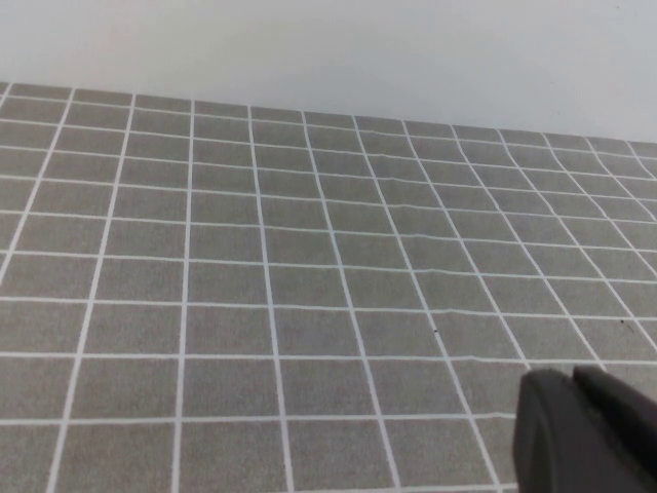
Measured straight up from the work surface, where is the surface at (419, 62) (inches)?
2.2 in
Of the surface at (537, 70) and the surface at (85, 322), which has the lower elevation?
the surface at (85, 322)
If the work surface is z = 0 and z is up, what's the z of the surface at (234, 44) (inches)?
2.1 in
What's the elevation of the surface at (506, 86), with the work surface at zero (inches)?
1.8 in
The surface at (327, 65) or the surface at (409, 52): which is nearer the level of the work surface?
the surface at (327, 65)
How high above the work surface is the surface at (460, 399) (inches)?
0.0 in
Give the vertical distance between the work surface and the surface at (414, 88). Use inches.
1.3 in
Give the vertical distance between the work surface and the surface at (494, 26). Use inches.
3.8 in
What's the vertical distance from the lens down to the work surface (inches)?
9.2 in
